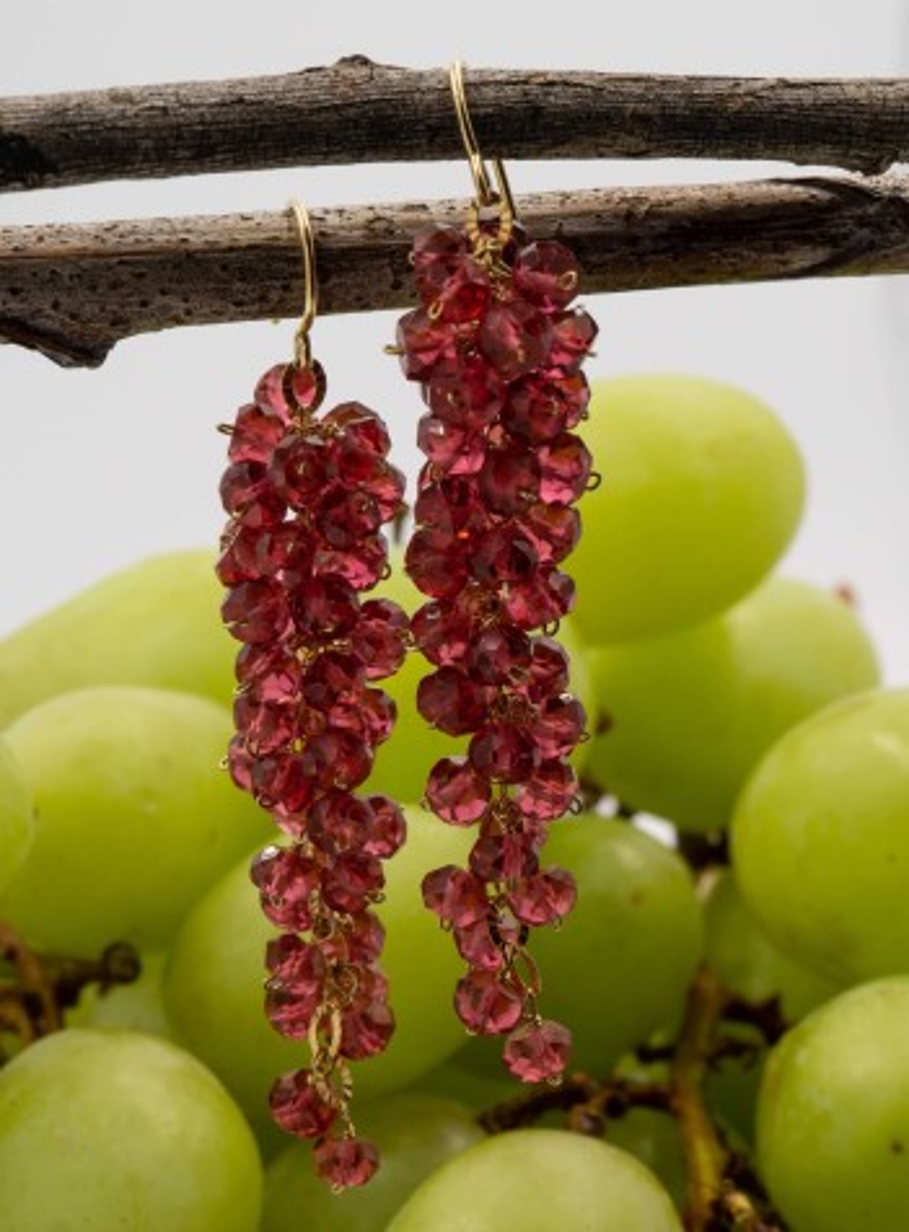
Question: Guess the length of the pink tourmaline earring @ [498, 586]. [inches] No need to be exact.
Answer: It measures roughly 2 in.

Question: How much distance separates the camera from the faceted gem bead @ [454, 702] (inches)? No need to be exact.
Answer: It's roughly 7 in from the lens.

